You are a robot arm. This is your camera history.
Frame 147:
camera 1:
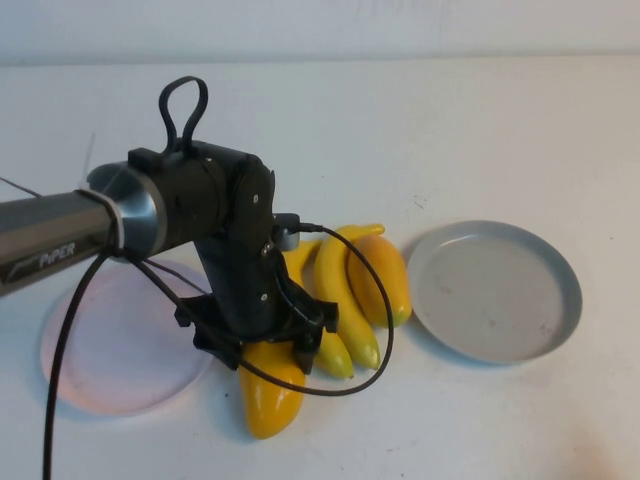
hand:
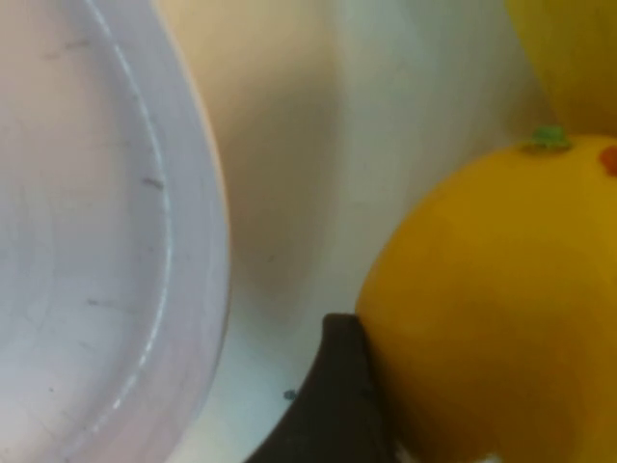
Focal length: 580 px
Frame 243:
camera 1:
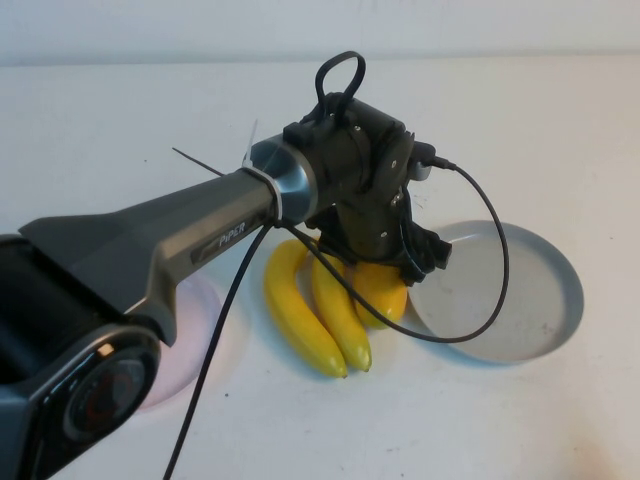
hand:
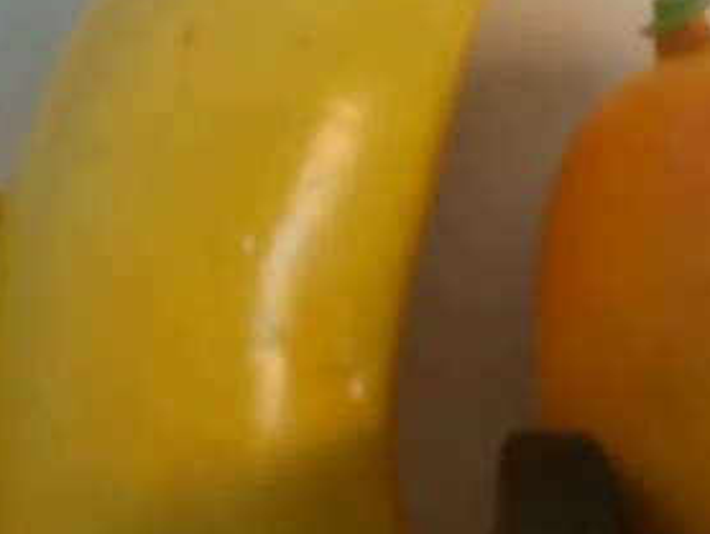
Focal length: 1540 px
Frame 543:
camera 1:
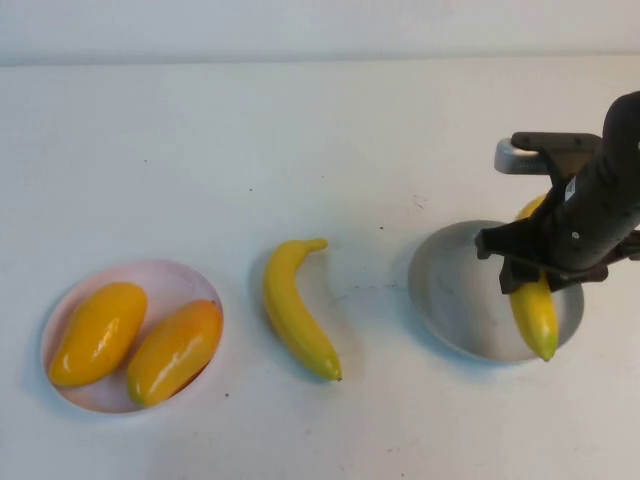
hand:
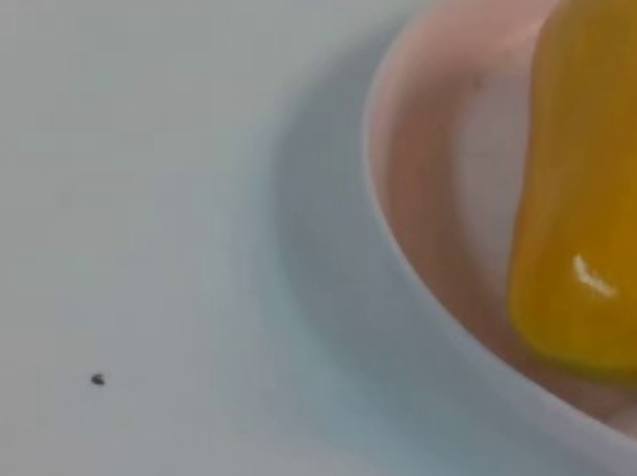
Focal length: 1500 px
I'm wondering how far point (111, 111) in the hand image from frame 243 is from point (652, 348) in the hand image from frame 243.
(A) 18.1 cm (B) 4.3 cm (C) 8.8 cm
B
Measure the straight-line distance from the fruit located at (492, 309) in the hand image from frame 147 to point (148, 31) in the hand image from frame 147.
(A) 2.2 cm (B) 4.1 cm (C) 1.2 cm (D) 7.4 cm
D
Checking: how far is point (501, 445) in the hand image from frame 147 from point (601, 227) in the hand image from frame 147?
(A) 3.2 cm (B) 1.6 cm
A
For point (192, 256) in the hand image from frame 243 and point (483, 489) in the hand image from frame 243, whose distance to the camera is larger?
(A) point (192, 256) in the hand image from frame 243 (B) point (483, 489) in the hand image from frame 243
B
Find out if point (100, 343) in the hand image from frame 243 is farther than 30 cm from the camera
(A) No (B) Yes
A
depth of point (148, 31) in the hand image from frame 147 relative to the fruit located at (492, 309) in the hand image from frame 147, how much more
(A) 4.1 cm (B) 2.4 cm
B
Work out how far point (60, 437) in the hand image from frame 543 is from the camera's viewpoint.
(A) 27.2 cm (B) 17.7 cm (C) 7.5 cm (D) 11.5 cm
A
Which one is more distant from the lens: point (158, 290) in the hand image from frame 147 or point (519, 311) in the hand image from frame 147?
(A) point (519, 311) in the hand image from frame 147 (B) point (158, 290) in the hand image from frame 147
B
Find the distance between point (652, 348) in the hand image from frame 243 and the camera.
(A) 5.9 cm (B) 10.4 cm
B
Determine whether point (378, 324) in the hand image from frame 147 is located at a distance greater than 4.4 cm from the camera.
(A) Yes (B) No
A
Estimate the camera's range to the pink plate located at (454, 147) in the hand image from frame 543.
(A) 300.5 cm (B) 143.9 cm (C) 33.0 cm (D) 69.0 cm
C
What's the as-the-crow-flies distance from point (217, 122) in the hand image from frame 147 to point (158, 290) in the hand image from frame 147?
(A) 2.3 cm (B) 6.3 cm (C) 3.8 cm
C
